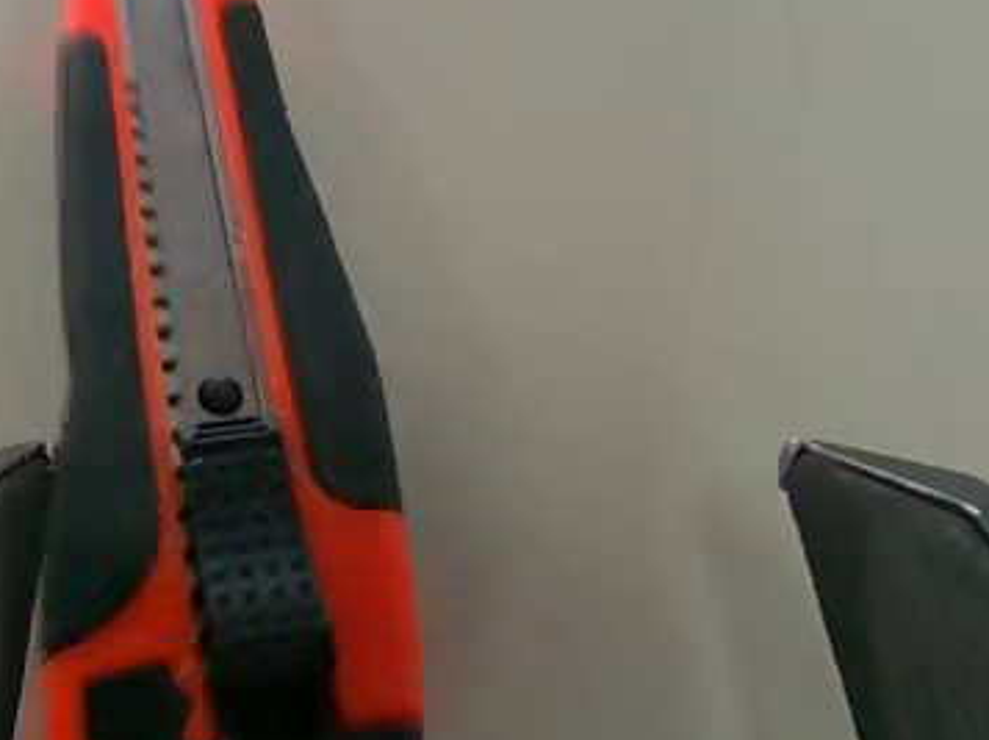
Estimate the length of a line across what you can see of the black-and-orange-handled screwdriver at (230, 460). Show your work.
Physical span ≈ 3.2 cm
Edges: (59, 460), (391, 460)
Span in the image = 391 - 59 = 332 px
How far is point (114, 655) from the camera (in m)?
0.096
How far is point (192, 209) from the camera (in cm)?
12.2
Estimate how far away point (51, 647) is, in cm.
9.6
